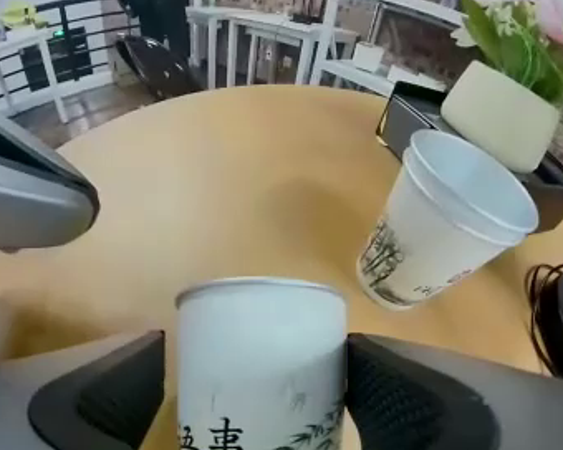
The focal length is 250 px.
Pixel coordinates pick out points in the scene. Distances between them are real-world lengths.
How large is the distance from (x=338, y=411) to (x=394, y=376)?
26mm

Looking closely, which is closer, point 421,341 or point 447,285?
point 447,285

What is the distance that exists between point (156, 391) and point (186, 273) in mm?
85

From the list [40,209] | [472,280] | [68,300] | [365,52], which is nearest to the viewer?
[40,209]

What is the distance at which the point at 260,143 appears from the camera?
0.268 m

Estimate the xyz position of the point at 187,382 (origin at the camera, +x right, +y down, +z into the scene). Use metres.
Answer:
(-0.028, 0.049, 0.067)

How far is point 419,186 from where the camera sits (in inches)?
4.00

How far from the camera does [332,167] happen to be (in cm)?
25.6

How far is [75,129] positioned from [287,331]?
2254mm

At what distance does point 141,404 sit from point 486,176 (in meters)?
0.194

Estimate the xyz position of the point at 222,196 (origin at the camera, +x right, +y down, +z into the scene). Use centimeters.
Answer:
(-4.9, -2.4, 20.2)

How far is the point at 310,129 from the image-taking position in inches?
12.12

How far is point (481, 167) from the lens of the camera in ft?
0.416

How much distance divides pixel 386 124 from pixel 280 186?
0.189 meters

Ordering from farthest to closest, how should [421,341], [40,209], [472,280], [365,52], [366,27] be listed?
1. [366,27]
2. [365,52]
3. [472,280]
4. [421,341]
5. [40,209]

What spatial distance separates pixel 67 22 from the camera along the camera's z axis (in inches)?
56.25

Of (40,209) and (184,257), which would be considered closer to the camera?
(40,209)

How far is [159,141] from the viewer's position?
0.241 metres

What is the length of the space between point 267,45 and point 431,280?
2558mm

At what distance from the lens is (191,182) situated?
0.676 ft

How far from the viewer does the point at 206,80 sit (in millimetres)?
2342

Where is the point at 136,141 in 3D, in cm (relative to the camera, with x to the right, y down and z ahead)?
(-15.6, -9.1, 23.5)

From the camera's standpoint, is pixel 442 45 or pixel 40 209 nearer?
pixel 40 209
